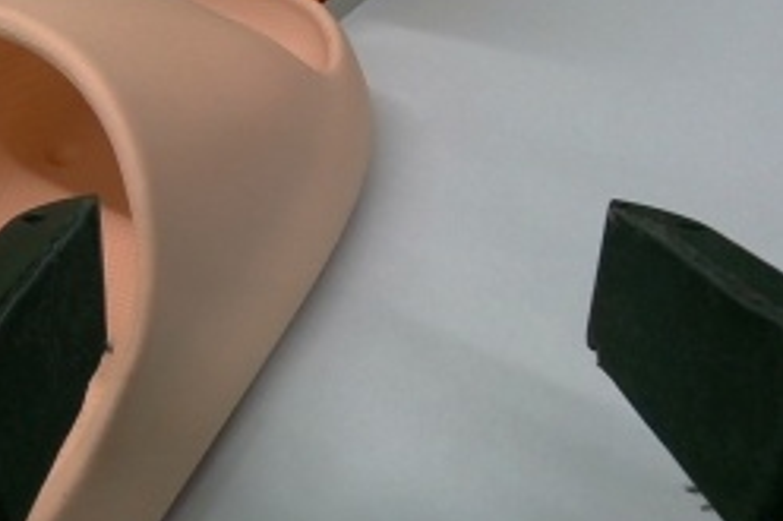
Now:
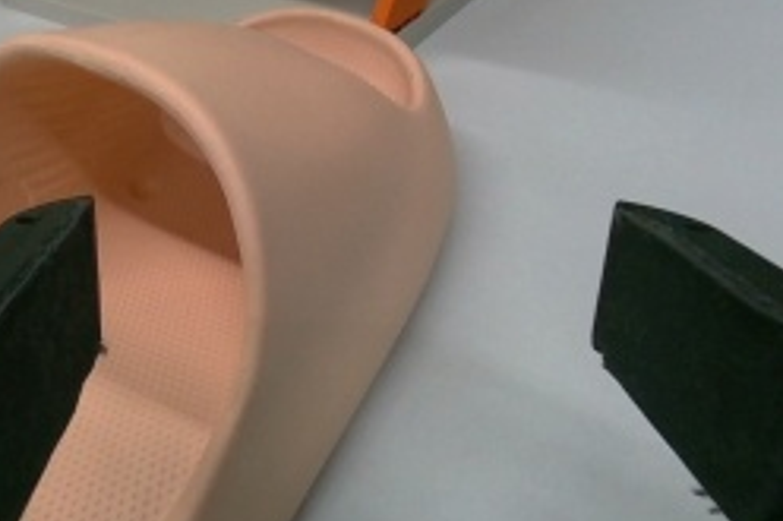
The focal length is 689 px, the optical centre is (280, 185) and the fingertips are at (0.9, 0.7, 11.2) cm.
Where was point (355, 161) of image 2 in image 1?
[260, 121]
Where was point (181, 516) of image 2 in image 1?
[72, 468]
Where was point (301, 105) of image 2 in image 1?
[202, 65]
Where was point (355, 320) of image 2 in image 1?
[259, 277]
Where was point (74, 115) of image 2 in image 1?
out of view
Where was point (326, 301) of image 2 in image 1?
[226, 259]
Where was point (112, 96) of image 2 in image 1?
[18, 59]
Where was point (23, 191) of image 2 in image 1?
out of view
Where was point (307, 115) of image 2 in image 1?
[208, 74]
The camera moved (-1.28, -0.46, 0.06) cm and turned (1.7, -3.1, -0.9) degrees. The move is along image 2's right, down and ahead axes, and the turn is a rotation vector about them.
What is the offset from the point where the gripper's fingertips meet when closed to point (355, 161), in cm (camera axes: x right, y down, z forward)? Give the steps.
Same point in image 1: (260, 121)
Lens distortion: small
Corrected for the turn = (260, 121) rotated by (-1.7, 3.1, 0.9) degrees = (298, 142)
Parallax in x = 298 − 355 = -57 px
Pixels from centre = 298 − 280 = 18 px
Depth = (focal length × move right − pixels from centre × move ahead) ÷ parallax = (689 × (-1.28) − 18 × 0.06) ÷ (-57) = (-881.92 − 1.08) ÷ (-57) = -883 ÷ (-57) = 15.5 cm
Right of the camera = (x − centre x) × depth ÷ focal length = (355 − 280) × 15.5 ÷ 689 = 1.7 cm
Down from the camera = (y − centre y) × depth ÷ focal length = (161 − 185) × 15.5 ÷ 689 = -0.5 cm
Offset = (right, down, depth) − fingertips = (1.7, -0.5, 15.5) − (0.9, 0.7, 11.2) = (0.8, -1.2, 4.3) cm
Between the fingers? no
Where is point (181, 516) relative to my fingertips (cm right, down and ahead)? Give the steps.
Same point in image 1: (72, 468)
Lens distortion: small
Corrected for the turn = (72, 468) rotated by (-1.7, 3.1, 0.9) degrees = (105, 485)
Parallax in x = 105 − 181 = -76 px
Pixels from centre = 105 − 280 = -175 px
Depth = (focal length × move right − pixels from centre × move ahead) ÷ parallax = (689 × (-1.28) − (-175) × 0.06) ÷ (-76) = (-881.92 − (-10.5)) ÷ (-76) = -871.42 ÷ (-76) = 11.5 cm
Right of the camera = (x − centre x) × depth ÷ focal length = (181 − 280) × 11.5 ÷ 689 = -1.7 cm
Down from the camera = (y − centre y) × depth ÷ focal length = (516 − 185) × 11.5 ÷ 689 = 5.5 cm
Offset = (right, down, depth) − fingertips = (-1.7, 5.5, 11.5) − (0.9, 0.7, 11.2) = (-2.6, 4.8, 0.3) cm
Between the fingers? no
